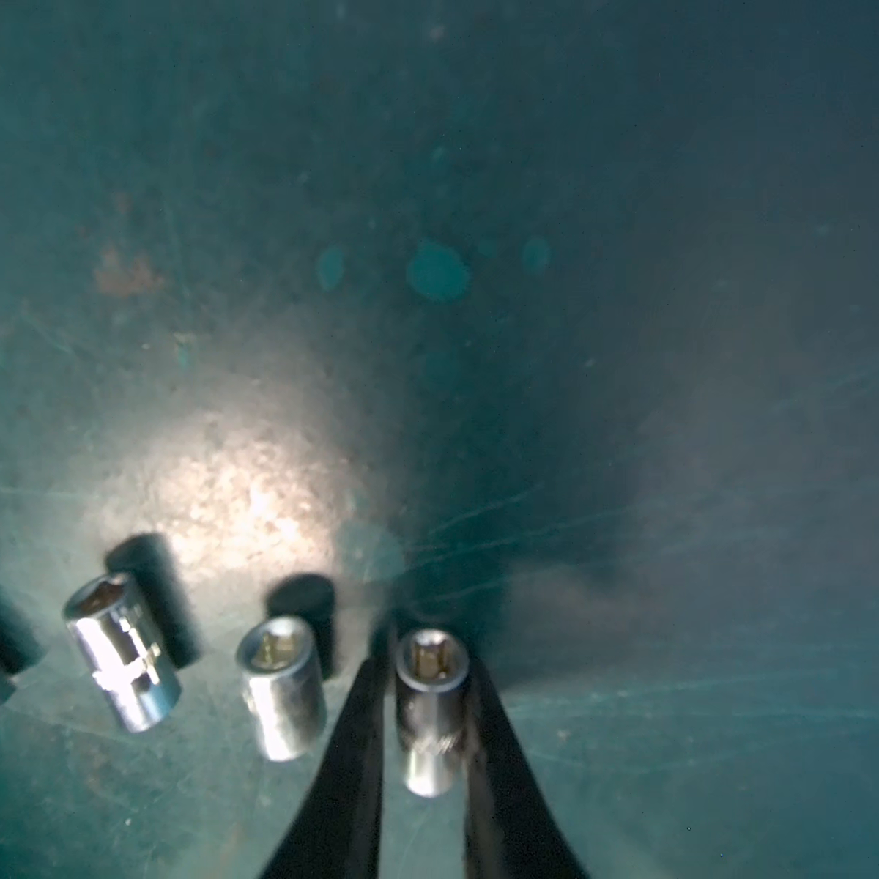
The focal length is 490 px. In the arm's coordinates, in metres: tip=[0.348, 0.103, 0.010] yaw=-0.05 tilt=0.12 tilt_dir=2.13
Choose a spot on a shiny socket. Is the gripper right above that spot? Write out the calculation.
Shiny socket: pixel (279, 661)
Where the gripper would land: (403, 708)
Gap right in the picture: about -0.021 m
Gap up in the picture: about 0.016 m
Picture right, in the arm's axes = (cos(yaw), sin(yaw)) = (cos(-0.05), sin(-0.05)) = (0.999, -0.050)
Picture up, in the arm's axes = (-sin(yaw), cos(yaw)) = (0.050, 0.999)
Move = gap right * picture right + gap up * picture up = -0.021 * (0.999, -0.050) + 0.016 * (0.050, 0.999) = (-0.020, 0.017) m
New position = tip + move = (0.348, 0.103) + (-0.020, 0.017) = (0.328, 0.120) m
Length of the move = sqrt((-0.020)^2 + 0.017^2) = 0.026 m
Lined up (within 0.02 m)? 0.026 >= 0.02, so no
